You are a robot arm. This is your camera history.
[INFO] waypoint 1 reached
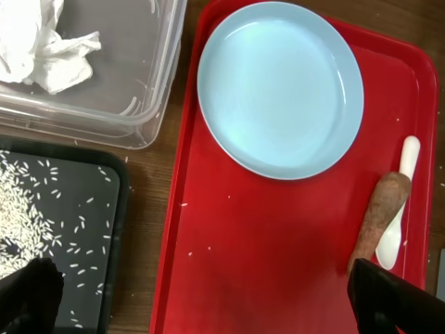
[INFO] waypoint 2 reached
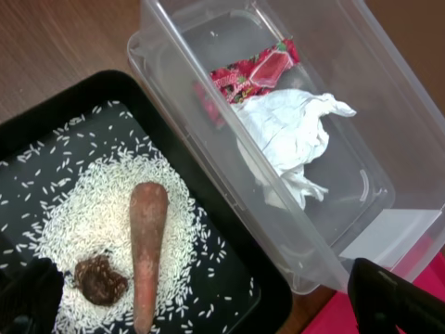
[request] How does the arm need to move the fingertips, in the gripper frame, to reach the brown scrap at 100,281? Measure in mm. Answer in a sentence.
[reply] Your fingertips get to the brown scrap at 100,281 if you move the hand 87 mm left, 125 mm down and 113 mm forward.
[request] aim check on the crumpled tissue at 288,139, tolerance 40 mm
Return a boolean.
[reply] false
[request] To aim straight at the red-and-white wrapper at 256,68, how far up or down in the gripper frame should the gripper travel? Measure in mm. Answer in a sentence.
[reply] The up/down move of the end effector in its own frame that lines it up with the red-and-white wrapper at 256,68 is 24 mm up.
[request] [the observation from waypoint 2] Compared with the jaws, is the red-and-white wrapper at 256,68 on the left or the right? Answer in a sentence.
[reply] To reach the red-and-white wrapper at 256,68, the hand has to go right.
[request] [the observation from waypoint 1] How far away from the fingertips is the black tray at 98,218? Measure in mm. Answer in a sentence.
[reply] From the fingertips, the distance to the black tray at 98,218 comes to 208 mm.
